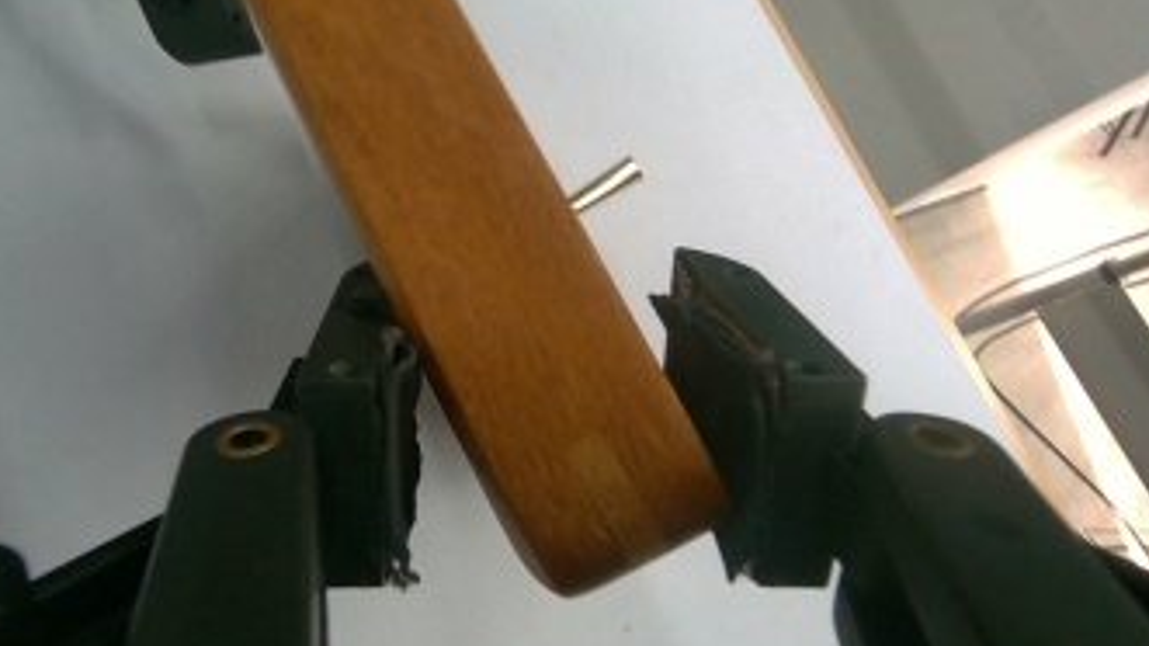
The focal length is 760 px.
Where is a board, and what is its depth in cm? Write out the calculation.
Pixel: (442, 168)
Endpoints: (361, 235), (537, 143)
Size in pixels = sqrt((537 - 361)^2 + (235 - 143)^2) = 199 px
Physical size ≈ 2.3 cm
Depth = focal length * physical size / size in pixels = 760 * 2.3 / 199 = 8.8 cm
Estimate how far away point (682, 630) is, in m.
0.233
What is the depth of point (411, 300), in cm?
8.5
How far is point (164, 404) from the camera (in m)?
0.182
